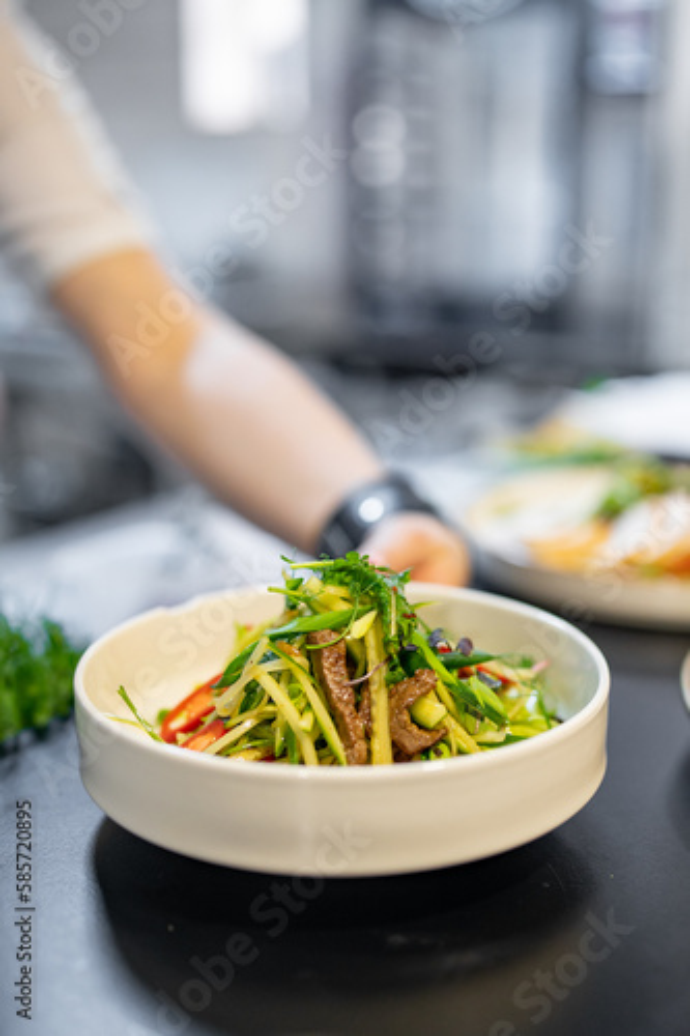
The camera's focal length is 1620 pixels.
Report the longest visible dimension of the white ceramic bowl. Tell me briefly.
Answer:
It's 191 mm long.
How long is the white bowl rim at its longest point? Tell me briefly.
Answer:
Around 187 mm long.
